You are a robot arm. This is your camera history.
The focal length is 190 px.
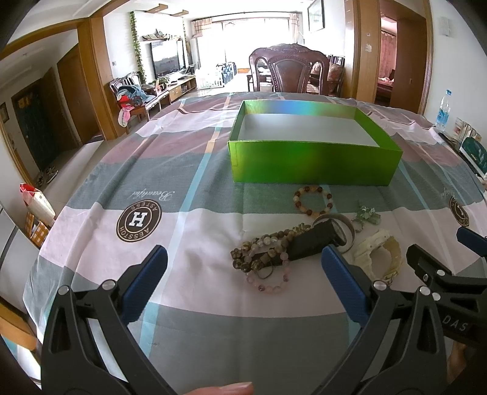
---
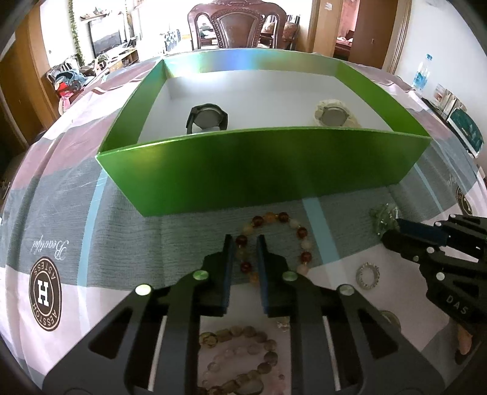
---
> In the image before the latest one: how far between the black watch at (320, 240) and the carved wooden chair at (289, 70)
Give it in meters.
1.010 m.
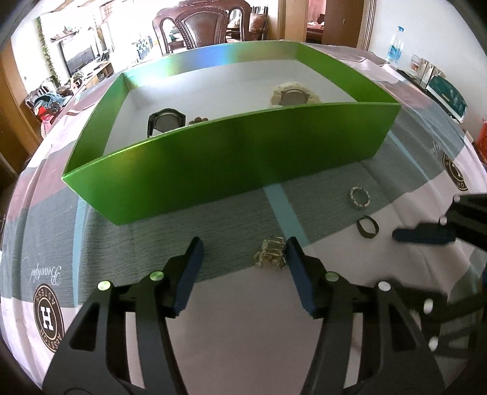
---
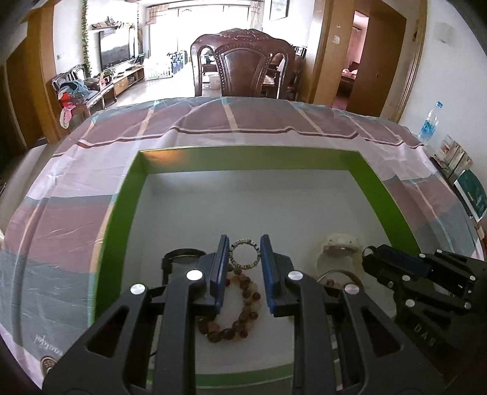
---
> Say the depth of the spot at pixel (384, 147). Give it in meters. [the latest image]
0.402 m.
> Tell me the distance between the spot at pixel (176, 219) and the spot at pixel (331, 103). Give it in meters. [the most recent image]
2.260 m.
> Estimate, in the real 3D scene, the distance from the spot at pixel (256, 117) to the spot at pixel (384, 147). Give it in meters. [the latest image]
0.366 m.
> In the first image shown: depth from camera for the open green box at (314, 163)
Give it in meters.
0.249 m.
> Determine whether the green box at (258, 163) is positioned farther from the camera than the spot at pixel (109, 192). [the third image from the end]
No.
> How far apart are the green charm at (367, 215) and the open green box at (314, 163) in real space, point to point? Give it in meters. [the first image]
0.109 m.
